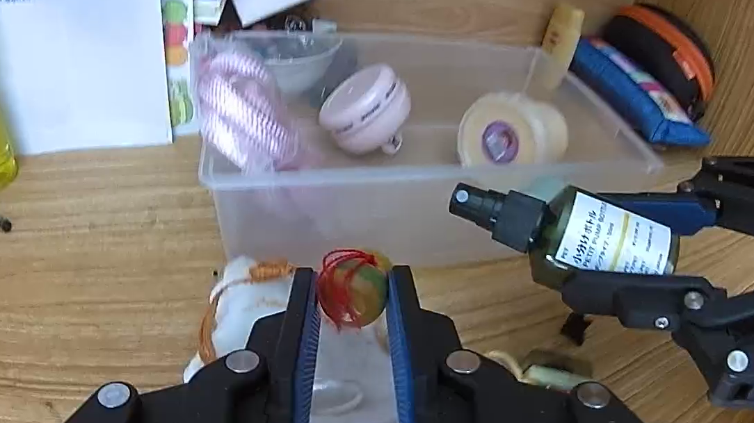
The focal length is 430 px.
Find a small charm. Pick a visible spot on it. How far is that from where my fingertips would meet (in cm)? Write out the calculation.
Where the fingertips would meet: pixel (354, 284), depth ≈ 13.1 cm
Small charm: pixel (355, 296), depth ≈ 11.1 cm
Forward = object depth − fingertip depth = 11.1 − 13.1 = -2.0 cm
Right of the fingertips ≈ 0.0 cm
Down from the fingertips ≈ -0.2 cm
Distance = √(forward² + right² + down²) = √((-2.0)² + 0.0² + (-0.2)²) = 2.0 cm
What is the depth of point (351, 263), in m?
0.117
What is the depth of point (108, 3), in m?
0.219
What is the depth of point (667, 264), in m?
0.120
